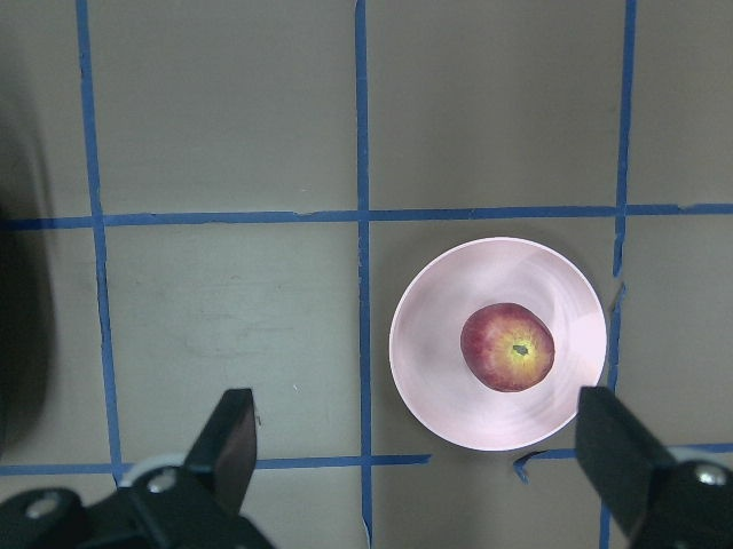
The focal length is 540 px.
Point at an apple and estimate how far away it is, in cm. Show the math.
Pixel: (507, 345)
Opposite edges: (487, 306), (527, 386)
Span in the image = √((527 − 487)² + (386 − 306)²) = 89 px
Physical span ≈ 7.3 cm
Depth = focal length × physical span / span in the image = 540 × 7.3 / 89 = 44.3 cm
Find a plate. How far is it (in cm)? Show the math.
Pixel: (502, 269)
Opposite edges: (435, 433), (558, 253)
Span in the image = √((558 − 435)² + (433 − 253)²) = 218 px
Physical span ≈ 19.7 cm
Depth = focal length × physical span / span in the image = 540 × 19.7 / 218 = 48.8 cm
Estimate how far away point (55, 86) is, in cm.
46.5
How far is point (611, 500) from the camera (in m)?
0.123
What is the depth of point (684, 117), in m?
0.490
